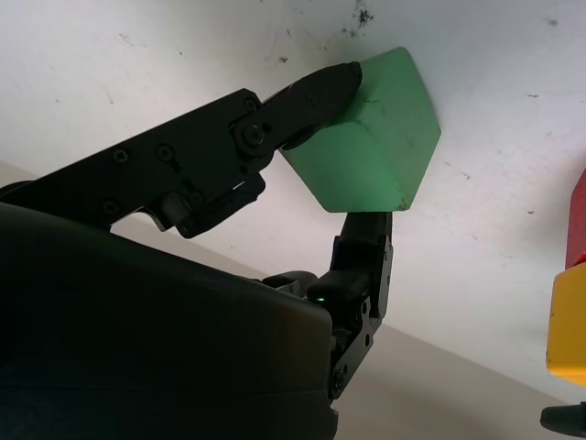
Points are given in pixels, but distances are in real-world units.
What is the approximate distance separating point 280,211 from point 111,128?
0.174m

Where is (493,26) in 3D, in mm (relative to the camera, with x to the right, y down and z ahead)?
(68, -69, 127)

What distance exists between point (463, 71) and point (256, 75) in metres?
0.105

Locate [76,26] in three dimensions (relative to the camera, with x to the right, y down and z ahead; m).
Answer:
(-0.135, -0.117, 0.214)

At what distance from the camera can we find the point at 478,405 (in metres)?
0.926

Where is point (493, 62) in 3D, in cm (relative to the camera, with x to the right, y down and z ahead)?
(7.5, -6.2, 13.9)

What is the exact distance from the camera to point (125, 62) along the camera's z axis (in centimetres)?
22.8

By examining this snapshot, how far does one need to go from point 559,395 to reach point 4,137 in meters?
1.033

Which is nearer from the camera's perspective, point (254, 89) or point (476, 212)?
point (254, 89)

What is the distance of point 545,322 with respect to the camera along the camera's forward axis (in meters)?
0.377

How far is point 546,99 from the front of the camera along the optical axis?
0.145 m

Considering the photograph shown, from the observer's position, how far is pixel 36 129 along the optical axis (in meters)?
0.390

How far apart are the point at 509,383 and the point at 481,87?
0.860m

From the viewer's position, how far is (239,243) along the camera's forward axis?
0.542m

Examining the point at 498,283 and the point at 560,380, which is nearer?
the point at 498,283

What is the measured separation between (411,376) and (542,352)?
551mm

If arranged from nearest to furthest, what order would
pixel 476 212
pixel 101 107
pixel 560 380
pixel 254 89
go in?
pixel 254 89 → pixel 476 212 → pixel 101 107 → pixel 560 380

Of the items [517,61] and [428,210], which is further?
[428,210]

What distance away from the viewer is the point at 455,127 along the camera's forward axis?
17.6cm

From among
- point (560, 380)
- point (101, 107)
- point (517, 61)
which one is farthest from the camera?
point (560, 380)

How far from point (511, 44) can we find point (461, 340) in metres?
0.576

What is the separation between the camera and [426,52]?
0.478ft

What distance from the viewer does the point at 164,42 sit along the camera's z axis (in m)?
0.199
